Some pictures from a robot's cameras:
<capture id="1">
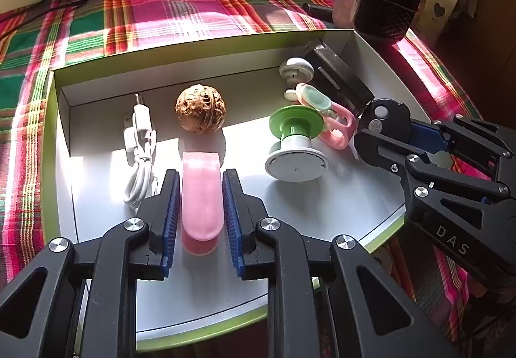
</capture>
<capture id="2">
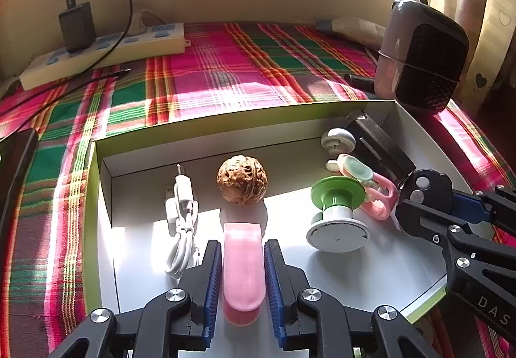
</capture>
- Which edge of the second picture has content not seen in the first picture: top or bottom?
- top
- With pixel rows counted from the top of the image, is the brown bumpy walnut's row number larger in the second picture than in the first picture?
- yes
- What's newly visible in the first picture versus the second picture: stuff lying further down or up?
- down
